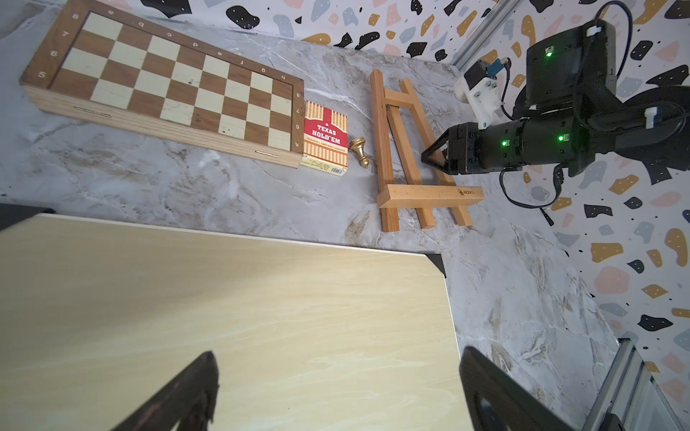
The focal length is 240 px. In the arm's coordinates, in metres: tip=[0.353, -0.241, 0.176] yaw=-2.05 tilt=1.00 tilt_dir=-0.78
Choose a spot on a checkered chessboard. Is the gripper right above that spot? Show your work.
Checkered chessboard: pixel (125, 69)
Going straight down, the gripper lands at: (268, 358)
Offset right in the picture: about -0.173 m
Offset up in the picture: about 0.236 m
Picture right, in the arm's axes = (cos(yaw), sin(yaw)) = (cos(-2.05), sin(-2.05)) = (-0.461, -0.887)
Picture up, in the arm's axes = (-sin(yaw), cos(yaw)) = (0.887, -0.461)
Move = offset right * picture right + offset up * picture up = -0.173 * (-0.461, -0.887) + 0.236 * (0.887, -0.461) = (0.289, 0.045) m
Goal = tip + move = (0.353, -0.241) + (0.289, 0.045) = (0.642, -0.196) m
Distance to move = sqrt(0.289^2 + 0.045^2) = 0.292 m
Lined up (within 0.02 m)? 0.292 >= 0.02, so no
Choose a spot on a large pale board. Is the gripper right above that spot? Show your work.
Large pale board: pixel (324, 325)
Going straight down, the gripper lands at: (268, 358)
Offset right in the picture: about 0.055 m
Offset up in the picture: about 0.029 m
Picture right, in the arm's axes = (cos(yaw), sin(yaw)) = (cos(-2.05), sin(-2.05)) = (-0.461, -0.887)
Picture up, in the arm's axes = (-sin(yaw), cos(yaw)) = (0.887, -0.461)
Move = offset right * picture right + offset up * picture up = 0.055 * (-0.461, -0.887) + 0.029 * (0.887, -0.461) = (0.000, -0.062) m
Goal = tip + move = (0.353, -0.241) + (0.000, -0.062) = (0.353, -0.303) m
Distance to move = sqrt(0.000^2 + (-0.062)^2) = 0.062 m
Lined up (within 0.02 m)? 0.062 >= 0.02, so no
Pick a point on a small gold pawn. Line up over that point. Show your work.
Small gold pawn: pixel (358, 144)
Going straight down, the gripper lands at: (268, 358)
Offset right in the picture: about 0.092 m
Offset up in the picture: about 0.262 m
Picture right, in the arm's axes = (cos(yaw), sin(yaw)) = (cos(-2.05), sin(-2.05)) = (-0.461, -0.887)
Picture up, in the arm's axes = (-sin(yaw), cos(yaw)) = (0.887, -0.461)
Move = offset right * picture right + offset up * picture up = 0.092 * (-0.461, -0.887) + 0.262 * (0.887, -0.461) = (0.190, -0.202) m
Goal = tip + move = (0.353, -0.241) + (0.190, -0.202) = (0.543, -0.443) m
Distance to move = sqrt(0.190^2 + (-0.202)^2) = 0.277 m
Lined up before the move (within 0.02 m)? 0.277 >= 0.02, so no
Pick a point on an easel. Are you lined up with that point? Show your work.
Easel: pixel (410, 195)
Going straight down, the gripper lands at: (268, 358)
Offset right in the picture: about 0.152 m
Offset up in the picture: about 0.177 m
Picture right, in the arm's axes = (cos(yaw), sin(yaw)) = (cos(-2.05), sin(-2.05)) = (-0.461, -0.887)
Picture up, in the arm's axes = (-sin(yaw), cos(yaw)) = (0.887, -0.461)
Move = offset right * picture right + offset up * picture up = 0.152 * (-0.461, -0.887) + 0.177 * (0.887, -0.461) = (0.087, -0.216) m
Goal = tip + move = (0.353, -0.241) + (0.087, -0.216) = (0.440, -0.457) m
Distance to move = sqrt(0.087^2 + (-0.216)^2) = 0.233 m
Lined up (within 0.02 m)? 0.233 >= 0.02, so no
